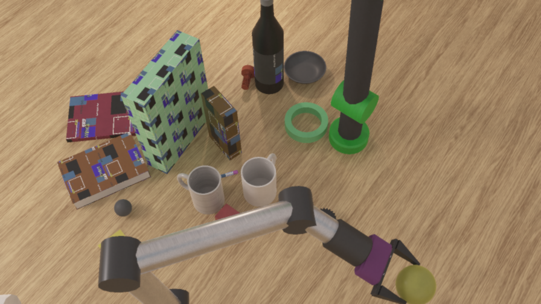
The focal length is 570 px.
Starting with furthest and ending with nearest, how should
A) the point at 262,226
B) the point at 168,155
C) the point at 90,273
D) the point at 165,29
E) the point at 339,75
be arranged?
the point at 165,29, the point at 339,75, the point at 168,155, the point at 90,273, the point at 262,226

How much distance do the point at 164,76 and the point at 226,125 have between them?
0.177 meters

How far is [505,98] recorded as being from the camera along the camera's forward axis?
1471 millimetres

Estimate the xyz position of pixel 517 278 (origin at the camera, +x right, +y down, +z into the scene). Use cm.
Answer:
(52.3, 26.8, 121.7)

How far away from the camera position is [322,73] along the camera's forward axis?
150.7cm

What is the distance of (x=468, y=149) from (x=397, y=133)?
0.174 meters

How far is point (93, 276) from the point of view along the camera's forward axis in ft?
4.058

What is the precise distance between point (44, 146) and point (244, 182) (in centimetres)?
53.7

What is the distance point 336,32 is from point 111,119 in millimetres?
655

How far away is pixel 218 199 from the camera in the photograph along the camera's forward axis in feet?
4.190

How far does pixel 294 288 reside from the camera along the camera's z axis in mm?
1215

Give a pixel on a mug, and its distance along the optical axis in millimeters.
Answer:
[259, 177], 1352 millimeters

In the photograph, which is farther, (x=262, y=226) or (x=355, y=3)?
(x=355, y=3)

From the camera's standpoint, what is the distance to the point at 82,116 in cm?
145.0

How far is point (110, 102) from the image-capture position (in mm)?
1472

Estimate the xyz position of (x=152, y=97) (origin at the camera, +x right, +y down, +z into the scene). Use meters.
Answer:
(-0.238, -0.110, 1.156)

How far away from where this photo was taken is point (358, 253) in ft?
3.110

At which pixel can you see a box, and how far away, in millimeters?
(221,122), 1266 millimeters

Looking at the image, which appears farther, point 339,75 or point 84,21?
point 84,21
